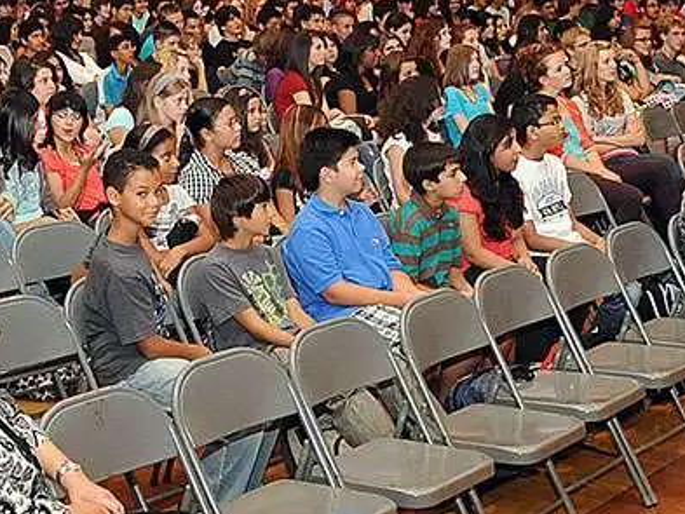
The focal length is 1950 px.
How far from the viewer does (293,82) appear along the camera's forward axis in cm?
1088

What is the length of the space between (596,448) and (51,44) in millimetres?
7556

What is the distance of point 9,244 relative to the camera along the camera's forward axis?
7.07 m

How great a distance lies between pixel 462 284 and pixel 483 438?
58.0 inches

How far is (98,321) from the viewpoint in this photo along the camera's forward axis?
5845 mm

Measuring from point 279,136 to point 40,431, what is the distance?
484 centimetres

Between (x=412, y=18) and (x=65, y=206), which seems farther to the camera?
(x=412, y=18)

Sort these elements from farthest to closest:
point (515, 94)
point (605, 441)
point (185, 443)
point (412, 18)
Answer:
point (412, 18)
point (515, 94)
point (605, 441)
point (185, 443)

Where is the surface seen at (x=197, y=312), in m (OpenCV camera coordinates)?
(-0.45, 0.18, 6.11)

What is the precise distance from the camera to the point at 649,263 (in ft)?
23.4

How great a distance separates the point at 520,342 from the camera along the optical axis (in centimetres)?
669

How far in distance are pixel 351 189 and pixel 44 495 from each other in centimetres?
285

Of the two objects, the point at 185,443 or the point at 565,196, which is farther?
the point at 565,196

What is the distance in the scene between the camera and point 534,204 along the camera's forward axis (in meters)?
7.79

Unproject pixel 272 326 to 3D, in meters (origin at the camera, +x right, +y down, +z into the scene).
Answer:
(-0.22, 0.22, 6.03)

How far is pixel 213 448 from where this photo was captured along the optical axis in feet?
17.5

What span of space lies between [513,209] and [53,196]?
6.11ft

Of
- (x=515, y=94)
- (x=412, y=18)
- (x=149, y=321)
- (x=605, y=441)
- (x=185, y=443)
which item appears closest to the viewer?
(x=185, y=443)

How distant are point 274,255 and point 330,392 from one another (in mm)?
1143

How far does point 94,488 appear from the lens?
4.06 metres

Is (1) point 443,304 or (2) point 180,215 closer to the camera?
(1) point 443,304

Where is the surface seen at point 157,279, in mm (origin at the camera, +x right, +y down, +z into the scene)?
(-572, 70, 6022)

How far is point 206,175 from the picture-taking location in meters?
7.77
